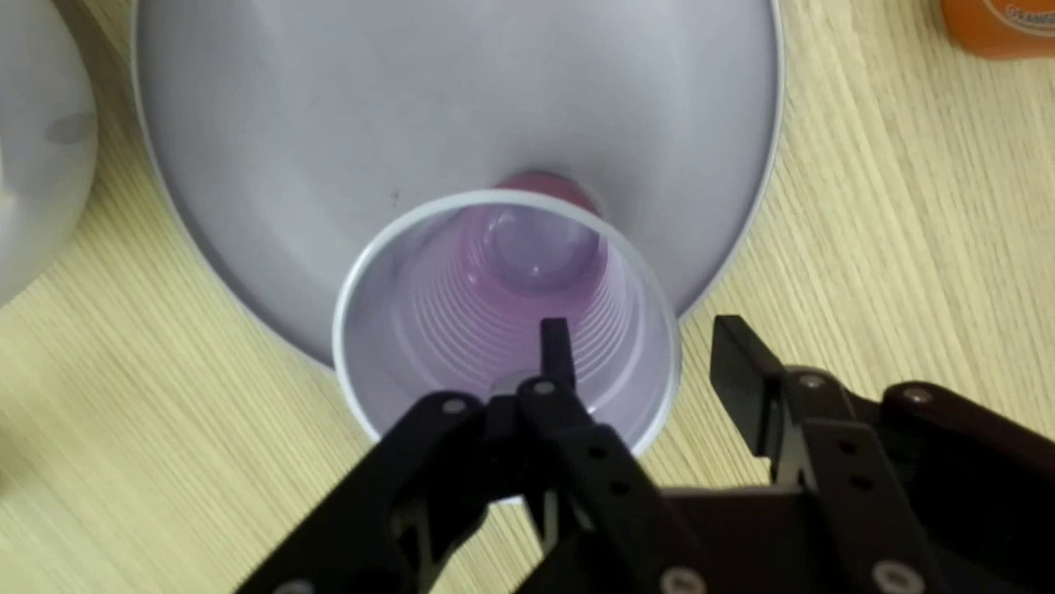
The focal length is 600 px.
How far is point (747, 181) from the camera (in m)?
0.249
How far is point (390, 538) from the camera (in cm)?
8.7
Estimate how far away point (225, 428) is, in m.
0.327
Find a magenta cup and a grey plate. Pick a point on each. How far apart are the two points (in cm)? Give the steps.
Magenta cup: at (499, 258), depth ≈ 25.1 cm
Grey plate: at (339, 110), depth ≈ 26.1 cm
Offset across the image ≈ 9.5 cm
Depth offset = 26.1 − 25.1 = 1.0 cm
Straight-line distance = √(offset across the image² + depth offset²) = √(9.5² + 1.0²) = 9.6 cm
